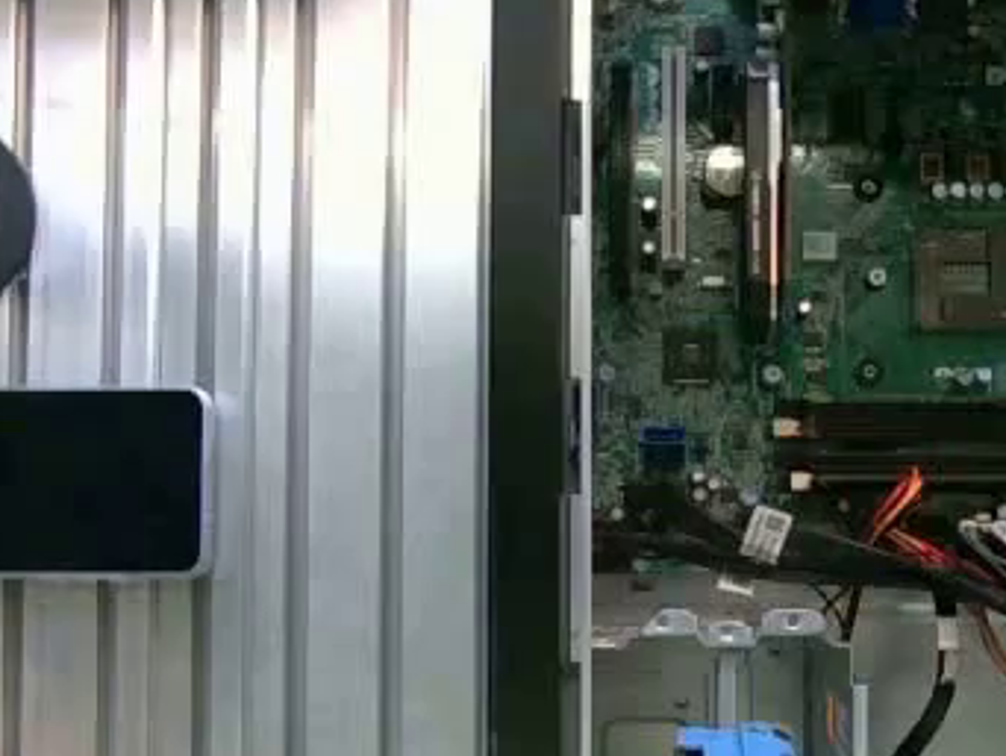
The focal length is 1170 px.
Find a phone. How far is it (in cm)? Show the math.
Pixel: (10, 478)
Endpoints: (13, 389), (13, 578)
Span in the image = 578 - 389 = 189 px
True span ~ 7.7 cm
Depth = focal length * true span / span in the image = 1170 * 7.7 / 189 = 47.7 cm
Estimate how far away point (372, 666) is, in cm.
48.1
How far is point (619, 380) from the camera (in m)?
0.467
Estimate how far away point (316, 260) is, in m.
0.485
